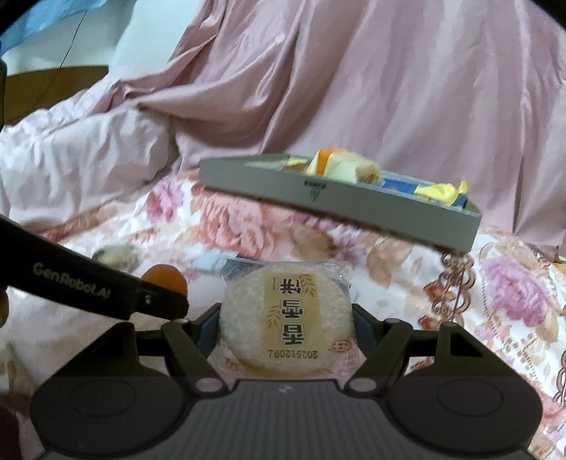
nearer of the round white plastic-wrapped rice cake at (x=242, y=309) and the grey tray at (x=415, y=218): The round white plastic-wrapped rice cake.
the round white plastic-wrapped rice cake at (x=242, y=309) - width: 6.4 centimeters.
